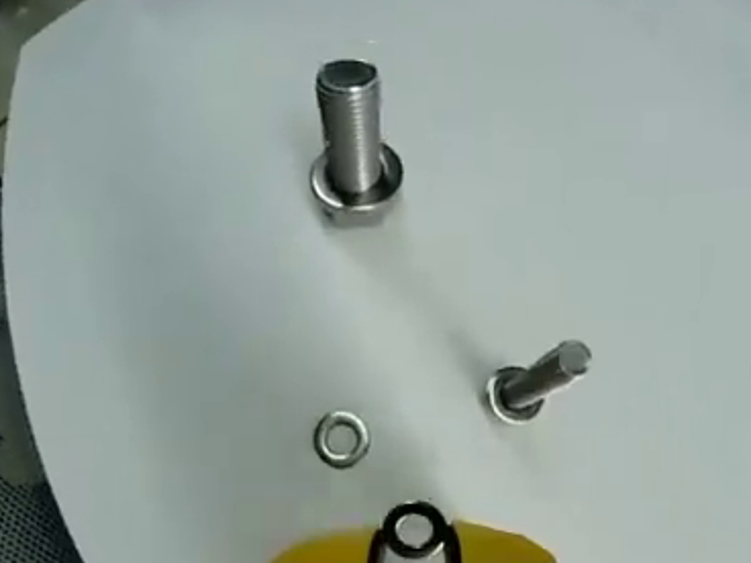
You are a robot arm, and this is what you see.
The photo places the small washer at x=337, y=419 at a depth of 15 centimetres.
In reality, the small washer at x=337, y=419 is 2 centimetres wide.
